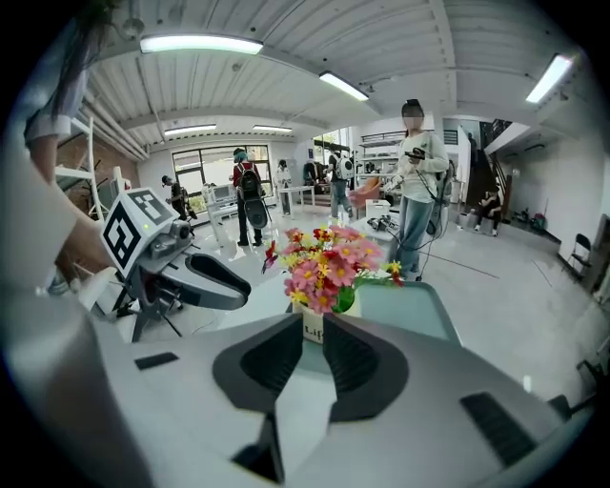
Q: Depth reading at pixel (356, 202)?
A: about 10.1 feet
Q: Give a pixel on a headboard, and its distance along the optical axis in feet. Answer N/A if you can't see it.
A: N/A
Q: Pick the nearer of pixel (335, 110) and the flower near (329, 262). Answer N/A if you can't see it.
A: the flower near (329, 262)
